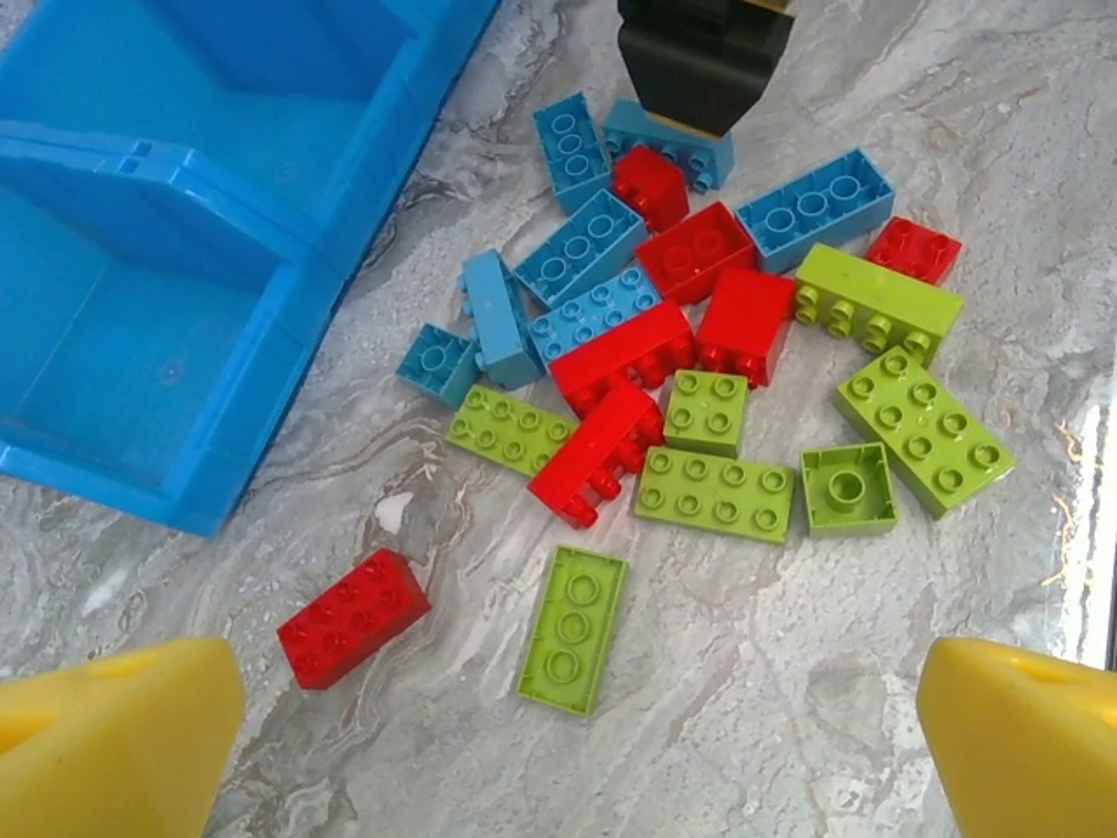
Prompt: If the items were listed from top to bottom as they appear in the image, would the red lego at (x=377, y=597) come after the blue brick at (x=843, y=199)?
[A] yes [B] no
Response: [A]

Prompt: For someone facing the lens head-on, which arm, left or right, could reach the red lego at (x=377, y=597) without crossing their body?
[A] right [B] left
Response: [A]

Prompt: Which piece, left or right, would the green brick at (x=945, y=454) land in if the picture were sliced top to bottom at a point between the red lego at (x=377, y=597) and the green brick at (x=945, y=454)?
[A] right [B] left
Response: [A]

Prompt: To crop the red lego at (x=377, y=597) out of the photo while keeping the blue brick at (x=843, y=199), which edge should you trim from: bottom or top?
[A] bottom [B] top
Response: [A]

